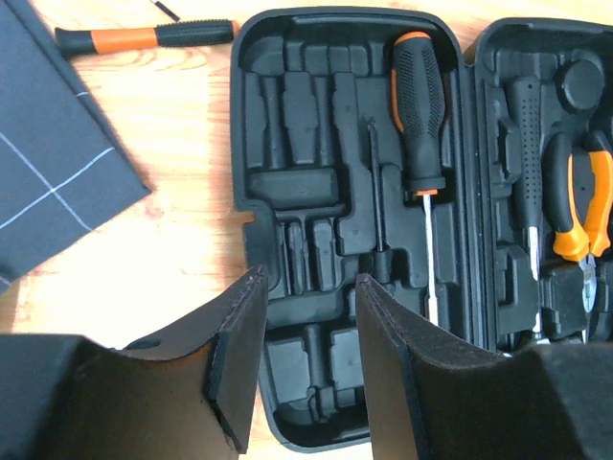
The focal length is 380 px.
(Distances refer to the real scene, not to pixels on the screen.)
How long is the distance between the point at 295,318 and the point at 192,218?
0.284ft

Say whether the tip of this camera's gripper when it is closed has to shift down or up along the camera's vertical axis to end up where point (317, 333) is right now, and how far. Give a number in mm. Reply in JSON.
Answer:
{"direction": "down", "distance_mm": 42}

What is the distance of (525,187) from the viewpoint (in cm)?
25.2

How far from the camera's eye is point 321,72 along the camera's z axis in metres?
0.23

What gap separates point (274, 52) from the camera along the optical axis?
0.725ft

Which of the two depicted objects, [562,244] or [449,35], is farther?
[562,244]

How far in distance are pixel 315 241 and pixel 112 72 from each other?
0.490ft

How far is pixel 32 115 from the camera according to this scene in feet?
0.62

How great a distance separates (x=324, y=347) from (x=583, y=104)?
0.26 m

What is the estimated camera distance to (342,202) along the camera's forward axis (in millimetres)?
229

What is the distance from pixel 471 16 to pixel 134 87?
234 millimetres

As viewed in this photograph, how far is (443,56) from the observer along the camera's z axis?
9.07 inches

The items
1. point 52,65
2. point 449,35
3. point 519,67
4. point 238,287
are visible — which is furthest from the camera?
point 519,67

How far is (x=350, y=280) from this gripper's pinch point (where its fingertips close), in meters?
0.08

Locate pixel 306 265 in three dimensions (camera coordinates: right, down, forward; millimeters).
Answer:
(-3, 19, 222)

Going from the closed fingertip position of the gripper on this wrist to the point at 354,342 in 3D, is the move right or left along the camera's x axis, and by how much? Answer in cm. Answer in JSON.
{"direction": "right", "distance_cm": 2.7}

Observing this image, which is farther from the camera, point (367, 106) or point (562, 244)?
point (562, 244)

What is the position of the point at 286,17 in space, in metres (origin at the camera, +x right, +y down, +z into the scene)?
(-0.014, -0.118, 0.204)

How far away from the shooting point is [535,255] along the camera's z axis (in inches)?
10.33

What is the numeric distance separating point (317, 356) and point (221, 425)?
14.7cm

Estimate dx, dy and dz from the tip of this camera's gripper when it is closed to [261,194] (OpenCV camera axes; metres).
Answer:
(-0.028, -0.041, 0.066)

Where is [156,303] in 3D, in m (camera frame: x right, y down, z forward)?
(-0.093, 0.042, 0.222)

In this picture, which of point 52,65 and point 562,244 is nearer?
point 52,65

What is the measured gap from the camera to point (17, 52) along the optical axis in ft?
0.61

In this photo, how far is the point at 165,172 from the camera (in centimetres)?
21.9

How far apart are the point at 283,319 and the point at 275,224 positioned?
0.06 metres

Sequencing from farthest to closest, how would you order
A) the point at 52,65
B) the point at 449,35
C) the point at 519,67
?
the point at 519,67 → the point at 449,35 → the point at 52,65
